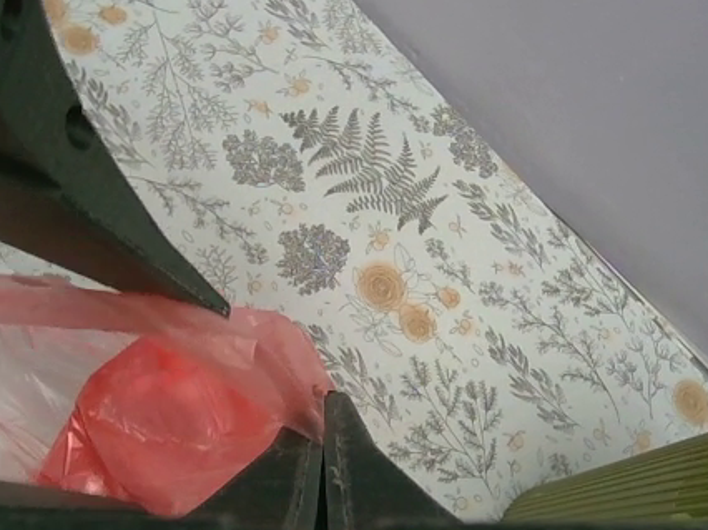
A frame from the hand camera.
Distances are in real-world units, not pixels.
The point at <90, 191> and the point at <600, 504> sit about 33.6 centimeters from each other.
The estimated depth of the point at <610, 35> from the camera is 50.0 centimeters.
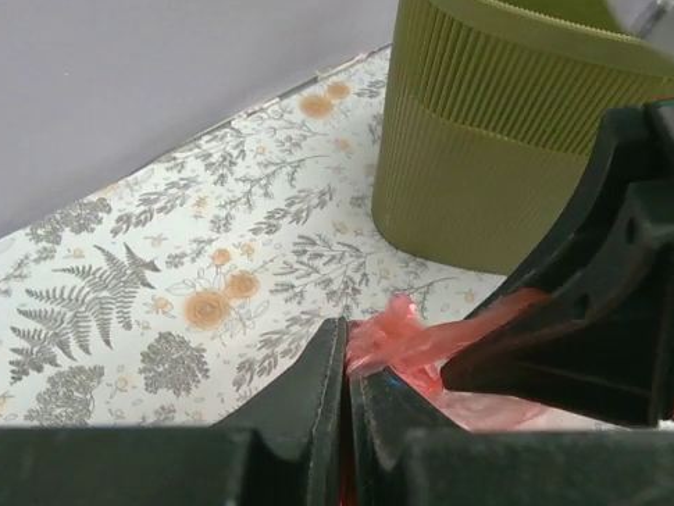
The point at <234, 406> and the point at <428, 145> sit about 27.3 centimeters from each other.
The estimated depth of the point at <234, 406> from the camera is 46.9 centimeters.
